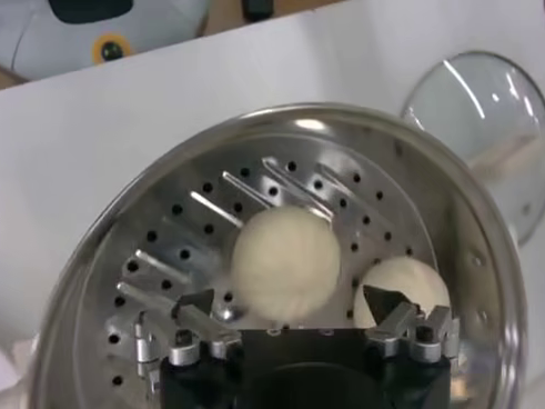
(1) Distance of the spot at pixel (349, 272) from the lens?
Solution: Roughly 28.5 centimetres from the viewpoint.
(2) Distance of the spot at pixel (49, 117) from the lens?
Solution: Roughly 34.8 centimetres from the viewpoint.
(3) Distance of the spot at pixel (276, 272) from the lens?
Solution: Roughly 22.1 centimetres from the viewpoint.
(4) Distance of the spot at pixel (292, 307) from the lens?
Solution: Roughly 22.5 centimetres from the viewpoint.
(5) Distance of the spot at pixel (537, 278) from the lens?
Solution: Roughly 55.5 centimetres from the viewpoint.
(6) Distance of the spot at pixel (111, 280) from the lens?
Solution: Roughly 22.6 centimetres from the viewpoint.
